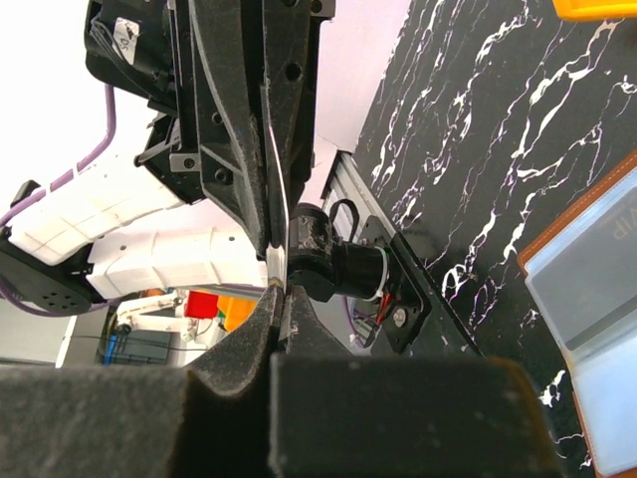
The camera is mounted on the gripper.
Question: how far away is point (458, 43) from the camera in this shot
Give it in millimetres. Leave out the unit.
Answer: 468

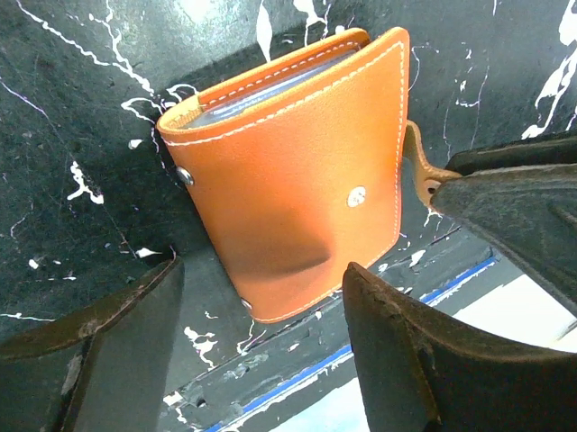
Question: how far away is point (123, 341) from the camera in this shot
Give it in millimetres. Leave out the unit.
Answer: 86

